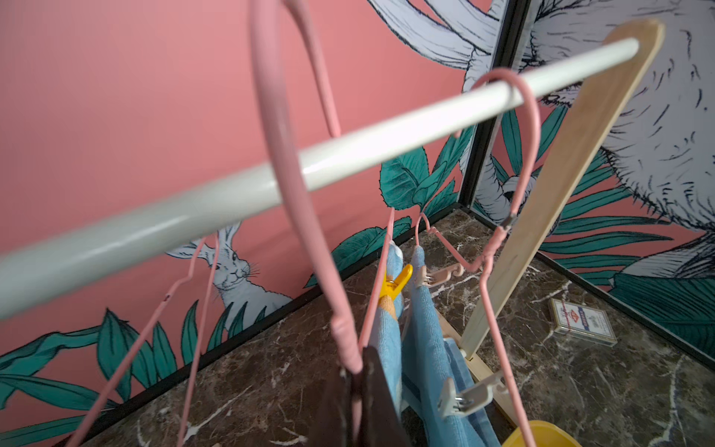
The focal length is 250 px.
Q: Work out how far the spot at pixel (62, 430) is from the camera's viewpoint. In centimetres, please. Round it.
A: The depth is 41 centimetres.
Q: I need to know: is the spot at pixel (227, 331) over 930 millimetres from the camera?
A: No
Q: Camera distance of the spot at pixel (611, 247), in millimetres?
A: Around 530 millimetres.
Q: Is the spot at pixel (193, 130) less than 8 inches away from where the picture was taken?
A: No
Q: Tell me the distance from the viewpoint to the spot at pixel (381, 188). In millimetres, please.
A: 575 millimetres or so.
